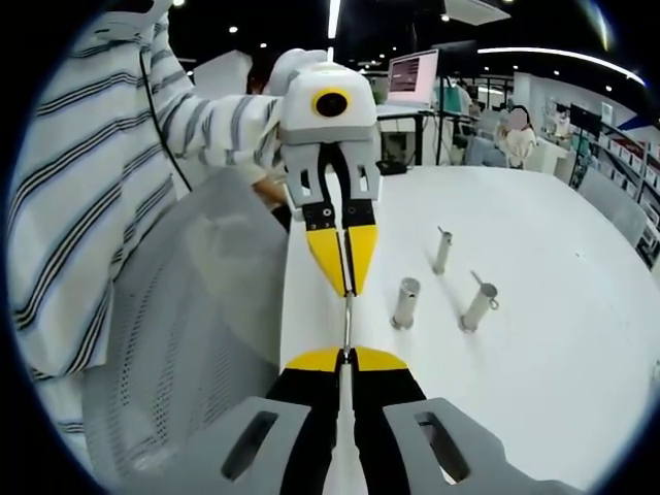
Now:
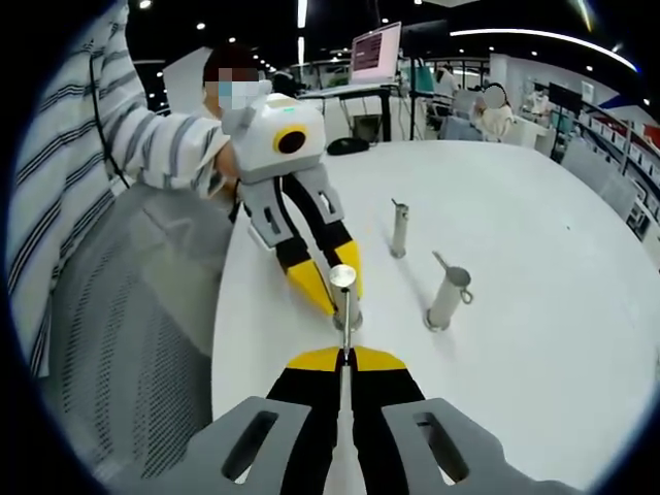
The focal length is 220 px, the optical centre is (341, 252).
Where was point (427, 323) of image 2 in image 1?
[462, 327]
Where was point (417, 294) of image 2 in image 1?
[453, 303]
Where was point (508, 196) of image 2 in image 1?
[528, 223]
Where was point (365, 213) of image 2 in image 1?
[409, 234]
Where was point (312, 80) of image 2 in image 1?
hidden
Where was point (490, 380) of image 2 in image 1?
[507, 373]
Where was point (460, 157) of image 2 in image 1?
[487, 183]
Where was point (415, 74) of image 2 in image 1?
[443, 94]
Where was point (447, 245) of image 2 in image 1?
[479, 265]
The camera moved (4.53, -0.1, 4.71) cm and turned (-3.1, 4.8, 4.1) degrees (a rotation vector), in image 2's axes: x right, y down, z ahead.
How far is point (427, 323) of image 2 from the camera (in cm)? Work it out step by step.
Match in image 1: (462, 327)
Lens distortion: too large to triangulate
Estimated depth ≈ 17.9 cm
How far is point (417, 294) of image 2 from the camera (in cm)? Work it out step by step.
Match in image 1: (453, 303)
Lens distortion: too large to triangulate
Estimated depth ≈ 20.6 cm
